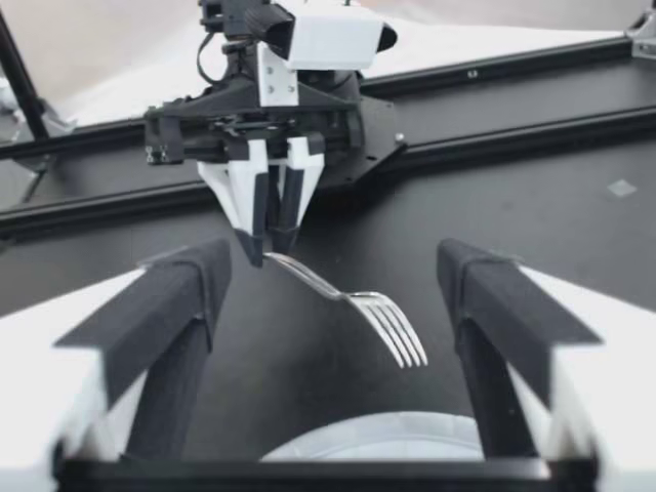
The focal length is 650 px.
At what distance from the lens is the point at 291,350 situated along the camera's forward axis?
0.477 metres

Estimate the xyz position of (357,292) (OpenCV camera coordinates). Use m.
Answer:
(0.026, 0.029, 0.518)

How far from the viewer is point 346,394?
1.432 ft

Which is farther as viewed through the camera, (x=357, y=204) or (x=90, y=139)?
(x=90, y=139)

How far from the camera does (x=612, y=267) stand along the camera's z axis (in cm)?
49.9

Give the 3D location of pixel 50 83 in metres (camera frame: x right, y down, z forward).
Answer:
(-0.335, -0.211, 0.799)

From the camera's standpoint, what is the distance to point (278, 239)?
1.478ft

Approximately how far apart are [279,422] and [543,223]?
28.6cm

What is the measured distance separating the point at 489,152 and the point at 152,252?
0.343m

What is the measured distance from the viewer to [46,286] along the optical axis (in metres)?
0.583

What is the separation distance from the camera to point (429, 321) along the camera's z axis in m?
0.480

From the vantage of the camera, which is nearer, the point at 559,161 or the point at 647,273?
the point at 647,273

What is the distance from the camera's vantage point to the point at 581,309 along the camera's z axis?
8.0cm

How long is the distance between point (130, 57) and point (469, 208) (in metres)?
0.492

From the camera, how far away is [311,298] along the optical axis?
1.703 ft

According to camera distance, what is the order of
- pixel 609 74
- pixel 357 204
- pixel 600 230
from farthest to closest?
pixel 609 74
pixel 357 204
pixel 600 230

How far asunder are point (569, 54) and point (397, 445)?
59.2 centimetres

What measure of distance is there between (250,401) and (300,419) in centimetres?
4.0

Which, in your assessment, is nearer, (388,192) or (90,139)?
(388,192)

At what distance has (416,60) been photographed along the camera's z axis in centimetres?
84.8

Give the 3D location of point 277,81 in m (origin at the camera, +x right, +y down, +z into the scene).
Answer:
(-0.029, -0.106, 0.397)

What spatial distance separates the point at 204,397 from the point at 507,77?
1.825 feet

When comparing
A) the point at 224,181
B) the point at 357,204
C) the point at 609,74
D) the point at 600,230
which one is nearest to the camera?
the point at 224,181
